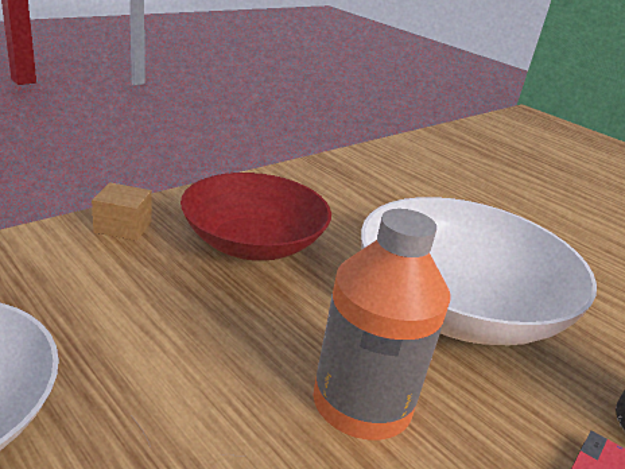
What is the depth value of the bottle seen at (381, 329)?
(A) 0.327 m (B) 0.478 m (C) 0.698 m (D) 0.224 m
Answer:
(A) 0.327 m
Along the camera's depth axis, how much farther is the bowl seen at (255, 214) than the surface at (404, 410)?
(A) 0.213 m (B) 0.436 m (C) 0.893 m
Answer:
(A) 0.213 m
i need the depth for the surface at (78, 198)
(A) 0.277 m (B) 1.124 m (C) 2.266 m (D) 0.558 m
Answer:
(C) 2.266 m
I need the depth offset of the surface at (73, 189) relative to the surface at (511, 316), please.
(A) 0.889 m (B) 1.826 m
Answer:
(B) 1.826 m
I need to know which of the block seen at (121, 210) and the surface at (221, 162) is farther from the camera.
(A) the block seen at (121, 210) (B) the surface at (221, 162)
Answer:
(B) the surface at (221, 162)
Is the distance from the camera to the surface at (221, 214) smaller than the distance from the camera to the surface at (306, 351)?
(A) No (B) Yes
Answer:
(A) No
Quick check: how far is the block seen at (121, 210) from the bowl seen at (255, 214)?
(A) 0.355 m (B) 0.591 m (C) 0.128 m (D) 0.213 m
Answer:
(C) 0.128 m
